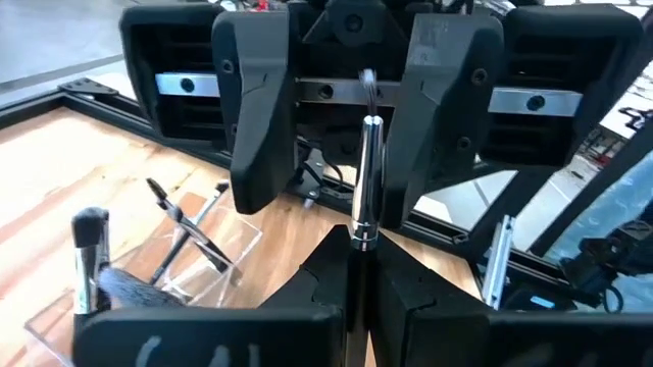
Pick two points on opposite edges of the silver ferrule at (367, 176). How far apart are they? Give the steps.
Physical size ≈ 3.5 cm
Edge pixels: (362, 250), (372, 117)
Apparent size = √((372 - 362)² + (250 - 117)²) = 133 px
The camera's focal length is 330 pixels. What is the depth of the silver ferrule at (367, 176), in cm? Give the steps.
Depth = focal length · physical size / apparent size = 330 · 3.5 / 133 = 8.7 cm
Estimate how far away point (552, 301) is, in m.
0.618
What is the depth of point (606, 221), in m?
2.034
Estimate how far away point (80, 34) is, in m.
2.803
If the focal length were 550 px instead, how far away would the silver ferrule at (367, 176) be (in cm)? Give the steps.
Depth = focal length · physical size / apparent size = 550 · 3.5 / 133 = 14.5 cm
